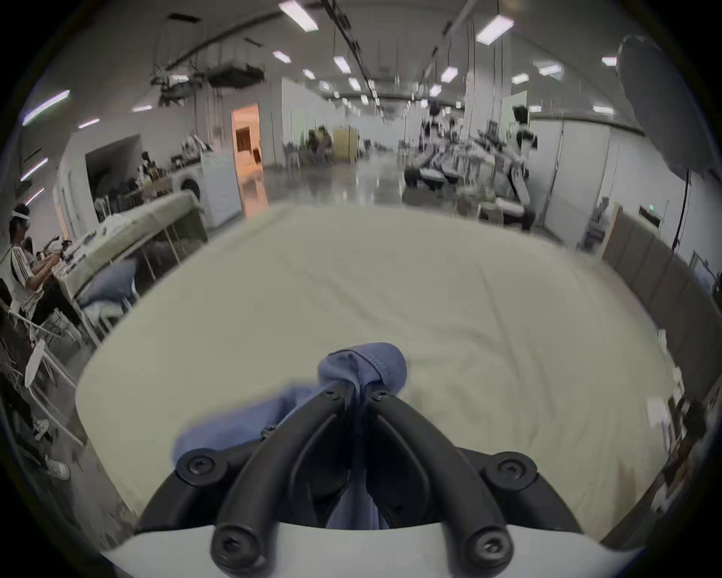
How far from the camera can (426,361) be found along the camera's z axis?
0.983 feet

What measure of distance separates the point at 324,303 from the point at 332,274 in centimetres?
9.8

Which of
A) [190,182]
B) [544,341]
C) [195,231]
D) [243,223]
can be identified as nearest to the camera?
[544,341]

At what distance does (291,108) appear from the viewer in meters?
5.047

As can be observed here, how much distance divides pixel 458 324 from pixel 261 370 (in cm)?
33.7

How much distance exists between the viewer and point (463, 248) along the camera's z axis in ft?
1.976

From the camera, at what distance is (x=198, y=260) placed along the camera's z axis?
20.96 inches

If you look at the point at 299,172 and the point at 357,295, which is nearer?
the point at 357,295

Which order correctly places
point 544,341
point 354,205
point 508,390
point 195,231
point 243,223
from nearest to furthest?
point 508,390 < point 544,341 < point 243,223 < point 354,205 < point 195,231

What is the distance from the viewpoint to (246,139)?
5310mm

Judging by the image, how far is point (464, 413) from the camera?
0.231 metres

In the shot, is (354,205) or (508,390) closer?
(508,390)

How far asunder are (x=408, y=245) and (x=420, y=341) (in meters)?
0.343

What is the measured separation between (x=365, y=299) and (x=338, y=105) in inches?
314.03

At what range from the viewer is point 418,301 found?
405 mm

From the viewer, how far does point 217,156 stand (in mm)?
1640

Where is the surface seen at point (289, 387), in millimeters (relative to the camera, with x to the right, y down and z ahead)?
(-95, 130, 255)

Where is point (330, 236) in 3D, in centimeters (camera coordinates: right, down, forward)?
(-9.3, -16.0, 62.7)

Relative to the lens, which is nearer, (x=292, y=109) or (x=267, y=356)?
(x=267, y=356)

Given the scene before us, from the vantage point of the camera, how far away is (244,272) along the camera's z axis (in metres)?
0.475

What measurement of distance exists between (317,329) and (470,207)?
1.438 meters

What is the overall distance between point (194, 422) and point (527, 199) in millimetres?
3105

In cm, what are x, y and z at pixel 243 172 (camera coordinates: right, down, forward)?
(-401.8, -401.7, 585.9)
